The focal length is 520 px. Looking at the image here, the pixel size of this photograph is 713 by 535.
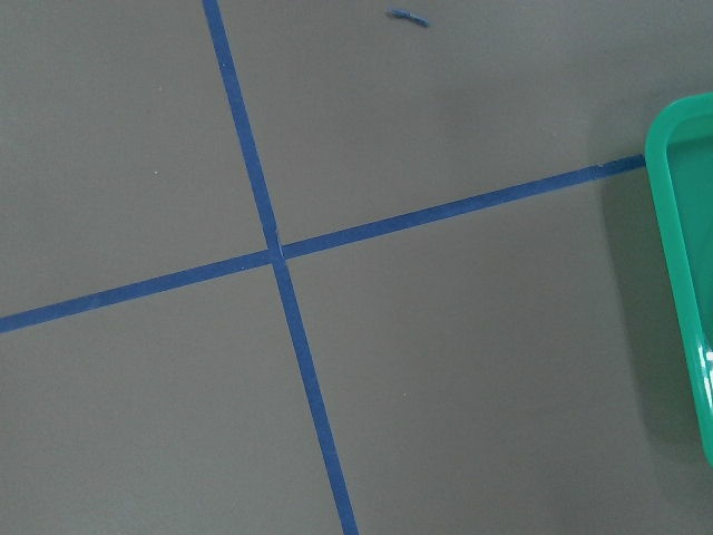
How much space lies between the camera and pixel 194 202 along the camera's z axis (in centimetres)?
35.3

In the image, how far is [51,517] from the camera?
35.0 cm

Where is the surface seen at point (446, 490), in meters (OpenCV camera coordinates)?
(0.063, 0.156, 0.366)

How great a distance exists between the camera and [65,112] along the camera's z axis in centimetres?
34.7

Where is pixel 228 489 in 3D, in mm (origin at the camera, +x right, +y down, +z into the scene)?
(-88, 151, 357)

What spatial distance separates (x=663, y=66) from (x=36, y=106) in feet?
1.434

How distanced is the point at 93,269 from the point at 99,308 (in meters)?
0.027

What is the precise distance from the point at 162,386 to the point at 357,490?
153 millimetres

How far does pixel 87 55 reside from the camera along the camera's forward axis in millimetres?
347

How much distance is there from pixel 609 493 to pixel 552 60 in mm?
312

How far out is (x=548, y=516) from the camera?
0.371 m

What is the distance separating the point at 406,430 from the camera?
36.4 cm

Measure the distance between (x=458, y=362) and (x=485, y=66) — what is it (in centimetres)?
20.9

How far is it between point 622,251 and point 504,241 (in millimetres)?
87

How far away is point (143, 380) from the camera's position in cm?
35.3

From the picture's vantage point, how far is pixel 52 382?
1.146 feet

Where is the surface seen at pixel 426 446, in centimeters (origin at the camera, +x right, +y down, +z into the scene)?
(4.9, 12.4, 36.5)

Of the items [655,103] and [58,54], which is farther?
[655,103]

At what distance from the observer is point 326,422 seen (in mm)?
360

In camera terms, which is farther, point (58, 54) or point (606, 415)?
point (606, 415)
